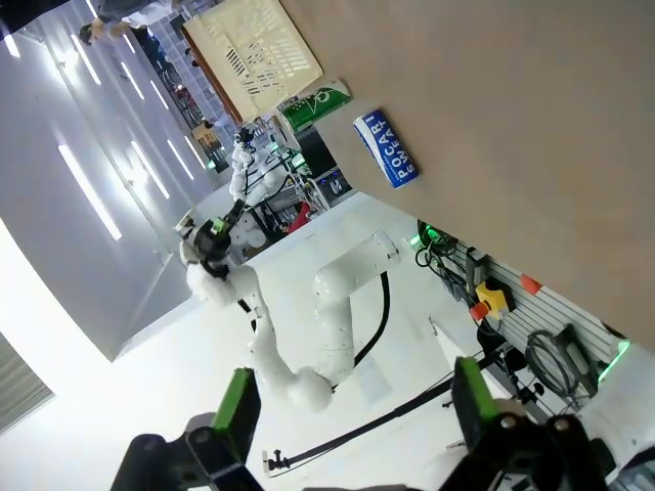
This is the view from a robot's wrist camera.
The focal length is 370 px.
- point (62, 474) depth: 2141 millimeters
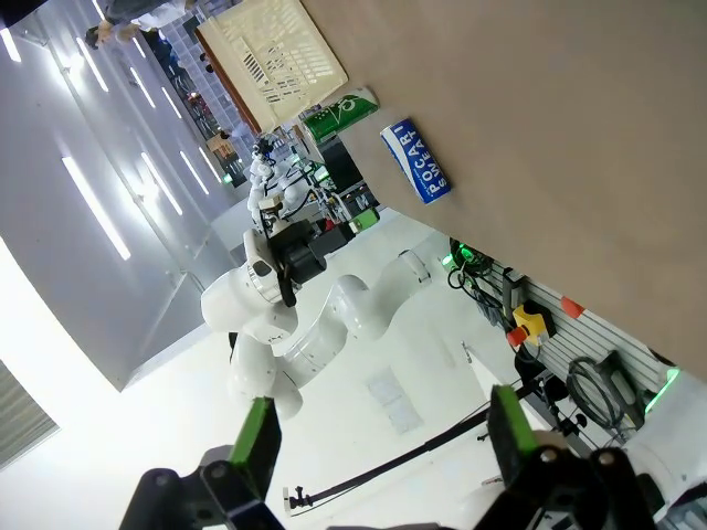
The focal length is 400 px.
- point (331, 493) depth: 763 millimeters
